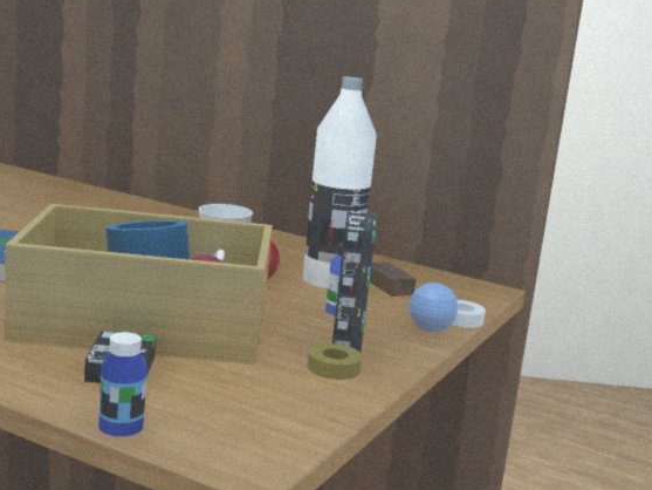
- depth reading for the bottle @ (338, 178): 1.43 m
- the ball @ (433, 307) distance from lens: 1.31 m
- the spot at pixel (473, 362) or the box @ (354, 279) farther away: The spot at pixel (473, 362)
